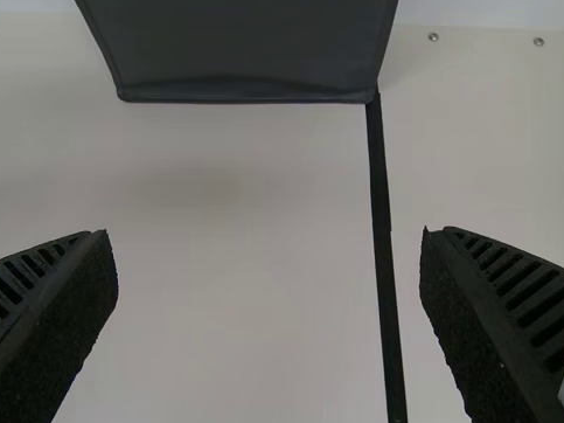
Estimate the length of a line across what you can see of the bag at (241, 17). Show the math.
Actual size ≈ 29.0 cm
Edges: (84, 17), (392, 17)
Size in pixels = 392 - 84 = 308 px
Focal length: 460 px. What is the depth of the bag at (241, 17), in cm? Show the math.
Distance = focal length × actual size / size in pixels = 460 × 29.0 / 308 = 43.3 cm
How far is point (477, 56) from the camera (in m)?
0.580
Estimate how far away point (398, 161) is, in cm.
50.9
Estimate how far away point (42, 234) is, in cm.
45.4
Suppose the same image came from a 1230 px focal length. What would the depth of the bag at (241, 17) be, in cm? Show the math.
Distance = focal length × actual size / size in pixels = 1230 × 29.0 / 308 = 115.8 cm
